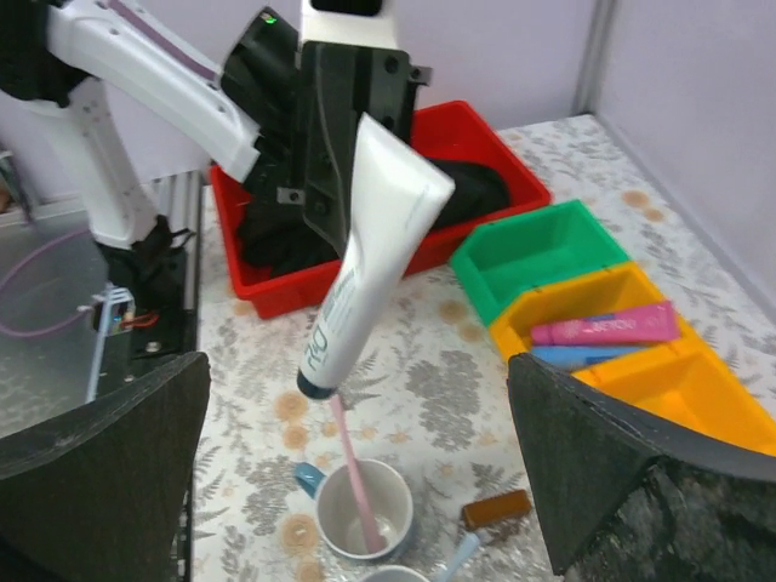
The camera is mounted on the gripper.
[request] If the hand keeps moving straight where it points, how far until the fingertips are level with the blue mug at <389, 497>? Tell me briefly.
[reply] 0.079 m forward.
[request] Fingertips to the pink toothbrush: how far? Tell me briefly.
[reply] Something like 0.365 m.
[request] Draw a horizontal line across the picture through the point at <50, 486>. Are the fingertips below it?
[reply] No.
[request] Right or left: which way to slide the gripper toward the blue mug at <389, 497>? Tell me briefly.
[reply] Right!
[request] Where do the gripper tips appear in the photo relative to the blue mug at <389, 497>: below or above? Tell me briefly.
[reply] The gripper tips appear above the blue mug at <389, 497> in the photo.
